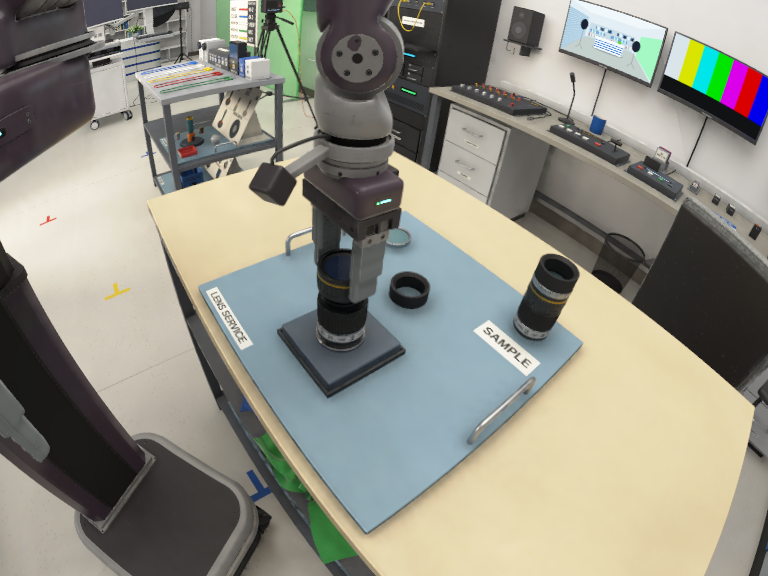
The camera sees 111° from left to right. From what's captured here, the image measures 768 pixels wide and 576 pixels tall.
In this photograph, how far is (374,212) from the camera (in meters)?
0.324

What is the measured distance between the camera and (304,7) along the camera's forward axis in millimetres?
3583

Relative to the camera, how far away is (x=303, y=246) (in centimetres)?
64.8

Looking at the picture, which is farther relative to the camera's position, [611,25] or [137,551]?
[611,25]

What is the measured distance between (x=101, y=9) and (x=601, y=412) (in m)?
4.793

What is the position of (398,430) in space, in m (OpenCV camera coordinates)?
(0.016, 0.158, 0.418)

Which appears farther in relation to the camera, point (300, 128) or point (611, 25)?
point (300, 128)

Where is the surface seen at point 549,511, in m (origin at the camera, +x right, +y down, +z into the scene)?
(0.183, 0.247, 0.363)

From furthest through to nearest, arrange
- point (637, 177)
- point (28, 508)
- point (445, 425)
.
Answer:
1. point (637, 177)
2. point (28, 508)
3. point (445, 425)

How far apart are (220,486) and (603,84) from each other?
8.471 ft

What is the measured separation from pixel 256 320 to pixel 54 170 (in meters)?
3.577

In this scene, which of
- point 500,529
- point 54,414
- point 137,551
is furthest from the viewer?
point 137,551

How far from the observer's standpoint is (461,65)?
7.253ft

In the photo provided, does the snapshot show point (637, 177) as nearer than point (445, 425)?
No

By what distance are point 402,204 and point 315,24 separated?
3.999 m

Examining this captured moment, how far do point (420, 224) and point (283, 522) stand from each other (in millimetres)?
942

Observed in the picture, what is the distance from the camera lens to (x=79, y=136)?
3131mm

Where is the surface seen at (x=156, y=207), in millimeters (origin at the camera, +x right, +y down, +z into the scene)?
(-475, -168, 721)

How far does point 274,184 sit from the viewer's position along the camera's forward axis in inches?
10.49

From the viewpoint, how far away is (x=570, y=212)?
2299mm

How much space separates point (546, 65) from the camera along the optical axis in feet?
6.791

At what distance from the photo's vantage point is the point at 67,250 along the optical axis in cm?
179.2

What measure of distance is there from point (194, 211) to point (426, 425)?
60.3 cm
